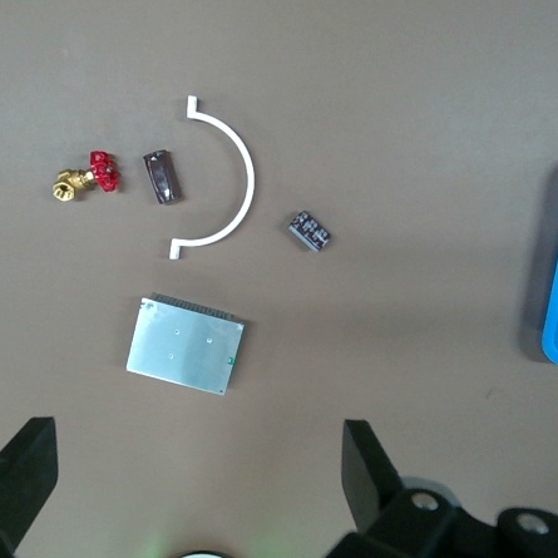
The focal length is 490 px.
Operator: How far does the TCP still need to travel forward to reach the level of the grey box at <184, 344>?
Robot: The grey box at <184, 344> is 44.0 centimeters ahead.
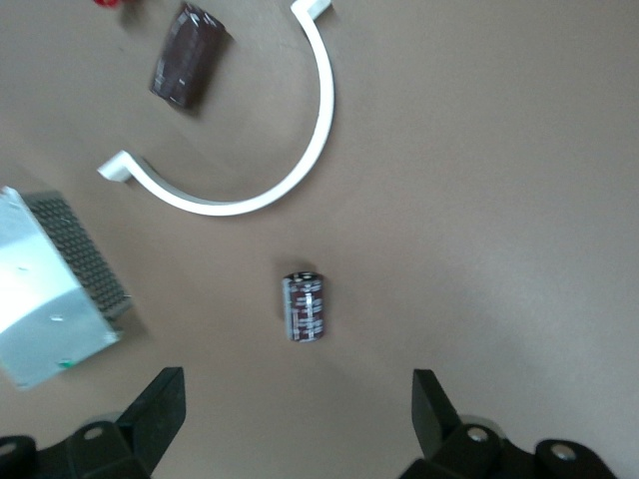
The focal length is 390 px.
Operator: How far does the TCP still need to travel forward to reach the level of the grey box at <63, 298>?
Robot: The grey box is 11.8 centimeters ahead.
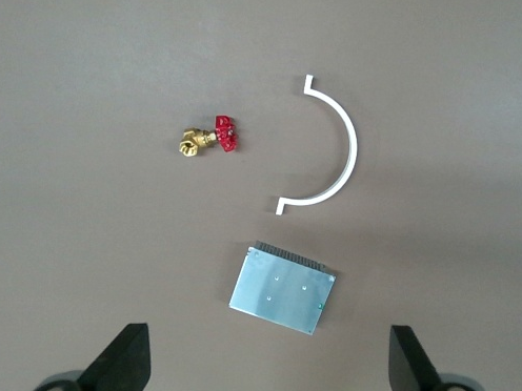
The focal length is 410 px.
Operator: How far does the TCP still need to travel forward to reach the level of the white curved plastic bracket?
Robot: The white curved plastic bracket is 41.6 centimeters ahead.
